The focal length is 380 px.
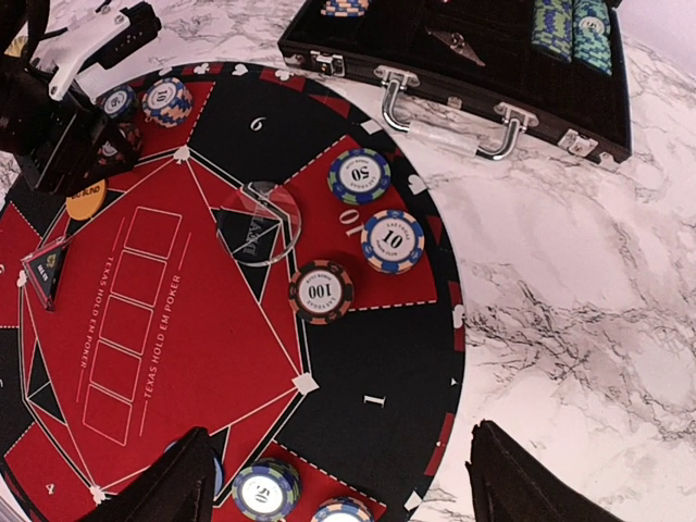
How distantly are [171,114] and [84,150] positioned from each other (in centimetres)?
8.6

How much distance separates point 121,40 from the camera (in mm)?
199

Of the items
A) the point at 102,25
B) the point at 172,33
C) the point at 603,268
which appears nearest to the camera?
the point at 102,25

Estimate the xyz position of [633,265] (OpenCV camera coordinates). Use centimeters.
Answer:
(23.4, 0.6, 23.5)

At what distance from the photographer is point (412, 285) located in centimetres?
24.3

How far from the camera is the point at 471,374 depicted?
0.228 m

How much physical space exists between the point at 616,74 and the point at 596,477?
335 millimetres

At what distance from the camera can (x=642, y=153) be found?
25.8 centimetres

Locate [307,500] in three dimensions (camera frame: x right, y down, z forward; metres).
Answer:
(-0.021, 0.160, 0.213)

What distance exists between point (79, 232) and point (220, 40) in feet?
0.739

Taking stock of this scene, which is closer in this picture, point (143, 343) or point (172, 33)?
point (143, 343)

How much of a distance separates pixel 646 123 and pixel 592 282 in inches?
7.47

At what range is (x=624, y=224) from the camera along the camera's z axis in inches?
9.60

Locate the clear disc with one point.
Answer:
(266, 223)

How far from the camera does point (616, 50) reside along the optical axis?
25.0 cm

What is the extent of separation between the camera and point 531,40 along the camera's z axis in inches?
10.45

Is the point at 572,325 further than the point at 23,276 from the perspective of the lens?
No

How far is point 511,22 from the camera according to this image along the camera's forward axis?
0.279 meters
